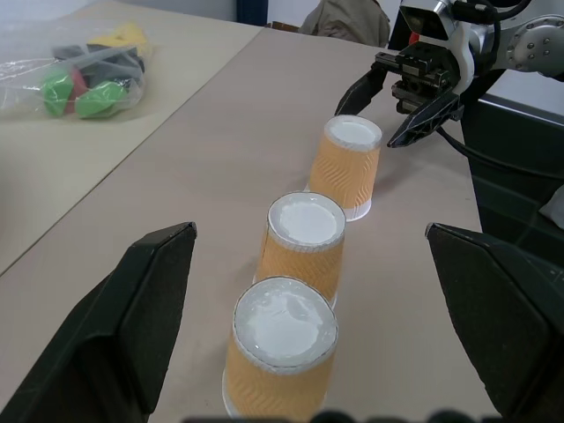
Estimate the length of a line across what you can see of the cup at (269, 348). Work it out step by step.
True size ≈ 4.9 cm
Opposite edges: (229, 342), (332, 359)
Apparent size = sqrt((332 - 229)^2 + (359 - 342)^2) = 104 px
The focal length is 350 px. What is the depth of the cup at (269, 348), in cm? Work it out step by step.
Depth = focal length * true size / apparent size = 350 * 4.9 / 104 = 16.5 cm
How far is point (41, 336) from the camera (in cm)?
23.2
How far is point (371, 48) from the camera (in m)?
0.703
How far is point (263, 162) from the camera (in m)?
0.393
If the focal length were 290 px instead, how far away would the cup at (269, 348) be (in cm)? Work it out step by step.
Depth = focal length * true size / apparent size = 290 * 4.9 / 104 = 13.7 cm
